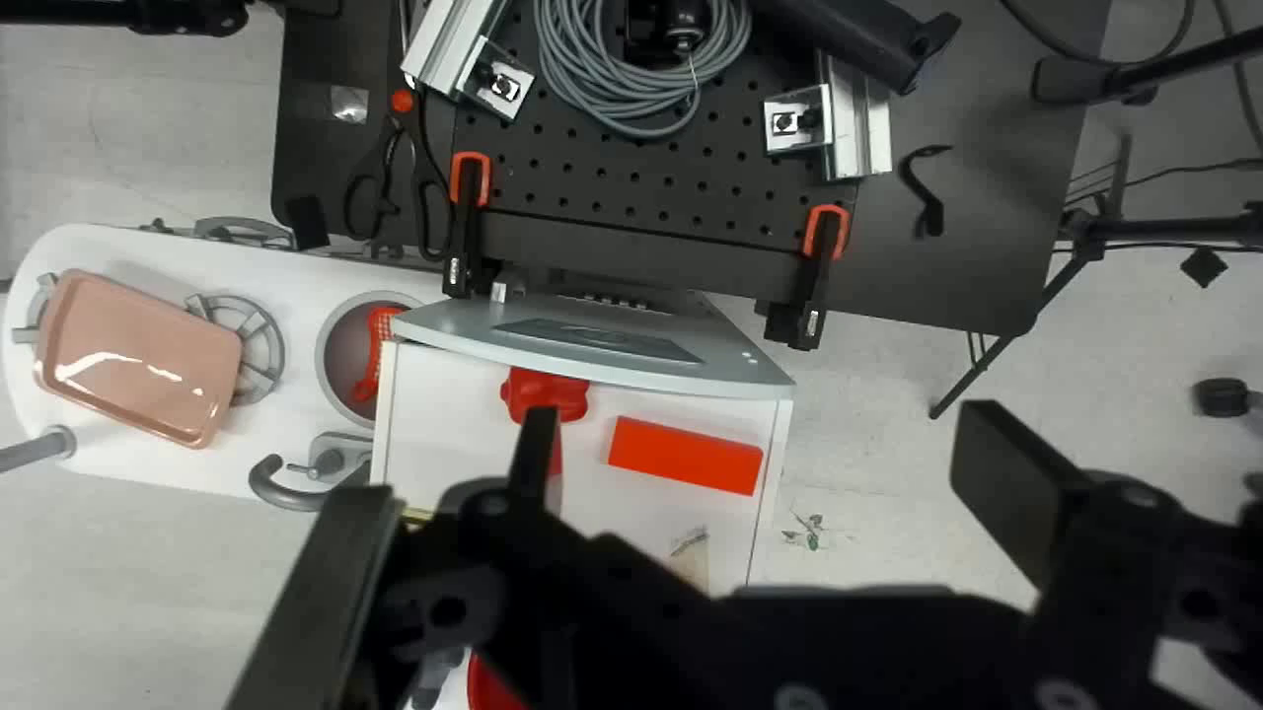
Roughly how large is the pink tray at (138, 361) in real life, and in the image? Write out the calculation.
Actual span: about 22.1 cm
Opposite edges: (41, 319), (232, 398)
Apparent span = sqrt((232 - 41)^2 + (398 - 319)^2) = 207 px
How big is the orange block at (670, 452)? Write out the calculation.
Actual span: about 9.2 cm
Opposite edges: (611, 439), (759, 473)
Apparent span = sqrt((759 - 611)^2 + (473 - 439)^2) = 152 px
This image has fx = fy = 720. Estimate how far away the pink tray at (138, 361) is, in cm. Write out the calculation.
Depth = focal length * actual span / apparent span = 720 * 22.1 / 207 = 76.9 cm
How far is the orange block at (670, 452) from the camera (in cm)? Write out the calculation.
Depth = focal length * actual span / apparent span = 720 * 9.2 / 152 = 43.6 cm
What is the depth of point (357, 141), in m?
0.551
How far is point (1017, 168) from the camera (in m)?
0.535
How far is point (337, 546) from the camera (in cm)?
10.2
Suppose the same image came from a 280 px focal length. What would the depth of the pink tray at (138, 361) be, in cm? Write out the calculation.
Depth = focal length * actual span / apparent span = 280 * 22.1 / 207 = 29.9 cm
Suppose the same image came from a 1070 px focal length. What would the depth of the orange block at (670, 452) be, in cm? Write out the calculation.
Depth = focal length * actual span / apparent span = 1070 * 9.2 / 152 = 64.8 cm
